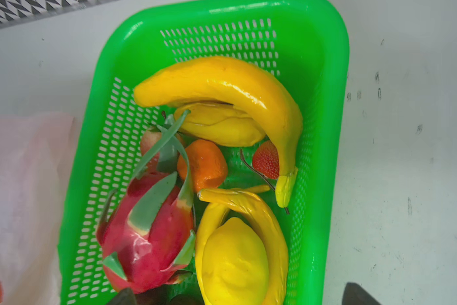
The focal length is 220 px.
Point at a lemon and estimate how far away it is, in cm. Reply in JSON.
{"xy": [234, 253], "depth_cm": 20.2}
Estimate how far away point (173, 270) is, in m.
0.224
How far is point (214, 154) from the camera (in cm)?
25.5
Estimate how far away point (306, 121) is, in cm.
22.8
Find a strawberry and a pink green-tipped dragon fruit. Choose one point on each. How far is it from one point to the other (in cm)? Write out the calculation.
Strawberry: pixel (266, 160), depth ≈ 23.9 cm
Pink green-tipped dragon fruit: pixel (148, 236), depth ≈ 20.6 cm
Offset across the image ≈ 13.5 cm
Depth offset = 23.9 - 20.6 = 3.3 cm
Distance = √(offset across the image² + depth offset²) = √(13.5² + 3.3²) = 13.9 cm
